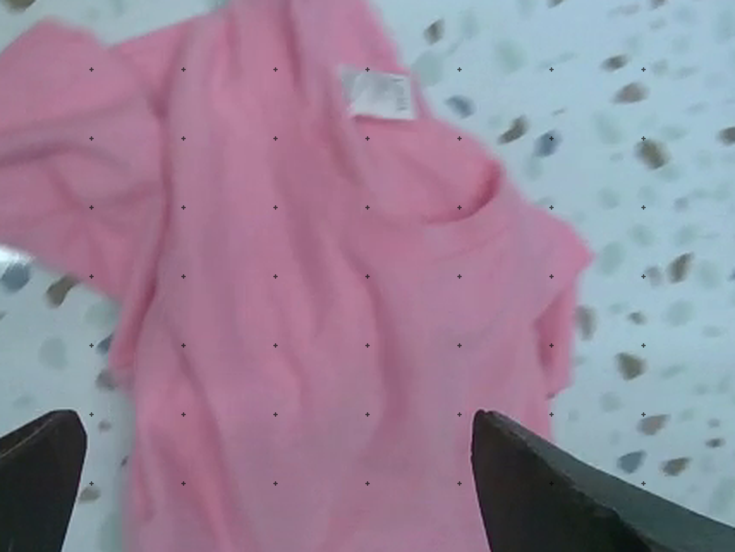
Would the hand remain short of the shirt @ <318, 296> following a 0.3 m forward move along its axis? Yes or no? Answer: No
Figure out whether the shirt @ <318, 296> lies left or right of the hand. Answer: Pretty sure it's right.
